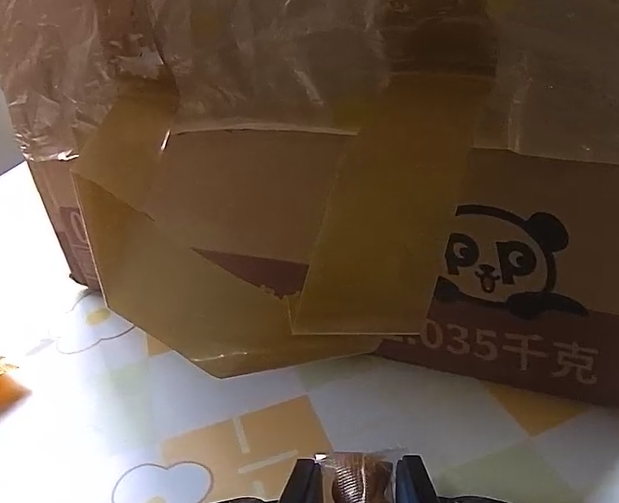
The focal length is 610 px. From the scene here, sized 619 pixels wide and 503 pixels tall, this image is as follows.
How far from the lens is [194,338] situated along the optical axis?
0.484ft

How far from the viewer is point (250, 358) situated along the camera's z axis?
14.7 cm

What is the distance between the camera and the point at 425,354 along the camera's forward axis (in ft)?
0.658

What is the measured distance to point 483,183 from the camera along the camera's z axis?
0.515 feet

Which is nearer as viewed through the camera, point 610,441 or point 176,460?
point 610,441

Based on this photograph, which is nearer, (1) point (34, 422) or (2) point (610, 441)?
(2) point (610, 441)

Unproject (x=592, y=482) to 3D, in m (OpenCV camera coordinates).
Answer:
(0.078, 0.063, 0.148)

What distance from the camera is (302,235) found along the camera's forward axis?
20.1 cm

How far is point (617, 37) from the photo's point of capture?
0.119m

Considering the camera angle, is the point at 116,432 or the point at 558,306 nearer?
the point at 558,306

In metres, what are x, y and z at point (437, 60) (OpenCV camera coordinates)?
(0.031, -0.048, 0.145)

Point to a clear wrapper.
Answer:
[359, 490]

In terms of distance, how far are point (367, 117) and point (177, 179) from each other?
9.5cm

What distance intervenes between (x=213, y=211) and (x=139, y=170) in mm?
40

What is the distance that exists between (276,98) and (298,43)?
19mm

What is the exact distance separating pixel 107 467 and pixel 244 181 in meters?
0.109

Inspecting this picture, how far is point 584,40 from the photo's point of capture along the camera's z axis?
12.3 centimetres

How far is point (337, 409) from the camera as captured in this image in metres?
0.199
